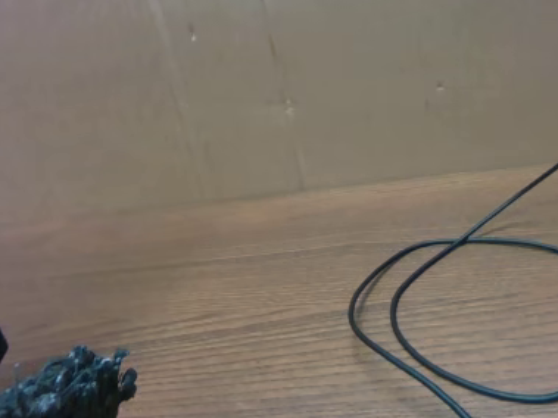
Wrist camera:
farther from camera: pixel (376, 147) or pixel (492, 252)?

pixel (376, 147)

farther from camera: pixel (6, 52) or pixel (74, 328)?

pixel (6, 52)

farther from camera: pixel (114, 349) or pixel (476, 373)?

pixel (114, 349)

What's the depth to pixel (58, 281)? (in m) Round it. Digits only.

0.59

What is the Euclidean distance between pixel (476, 373) and pixel (58, 281)? (in m) Round it. Digits only.

0.48

